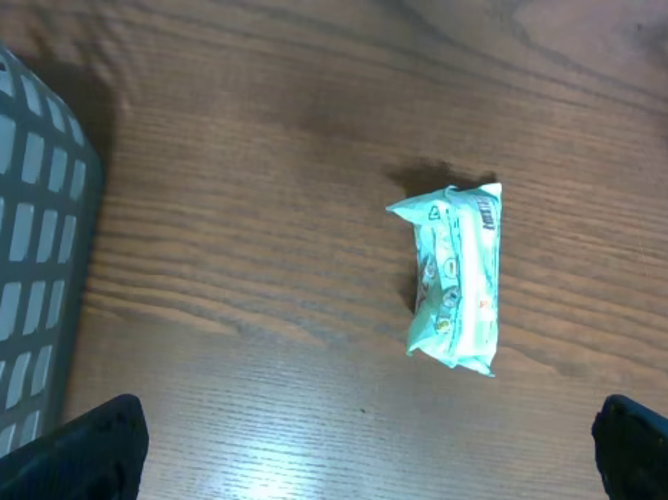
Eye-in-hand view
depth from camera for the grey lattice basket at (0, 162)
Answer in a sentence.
Relative to the camera, the grey lattice basket sits at a depth of 19.4 centimeters.
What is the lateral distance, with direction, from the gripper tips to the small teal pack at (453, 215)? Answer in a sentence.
The lateral offset of the small teal pack at (453, 215) from the gripper fingertips is 5.3 centimeters right.
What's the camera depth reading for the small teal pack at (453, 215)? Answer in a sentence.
In camera coordinates, the small teal pack at (453, 215) has a depth of 28.1 centimeters.
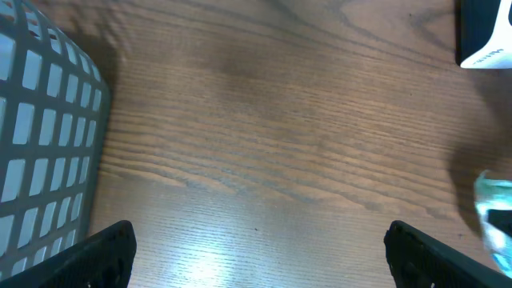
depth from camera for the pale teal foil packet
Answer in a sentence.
Relative to the camera, the pale teal foil packet sits at a depth of 28.8 centimeters.
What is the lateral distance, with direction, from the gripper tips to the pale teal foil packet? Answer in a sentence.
The lateral offset of the pale teal foil packet from the gripper fingertips is 26.4 centimeters right.
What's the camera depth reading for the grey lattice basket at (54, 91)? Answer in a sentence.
In camera coordinates, the grey lattice basket has a depth of 18.8 centimeters.
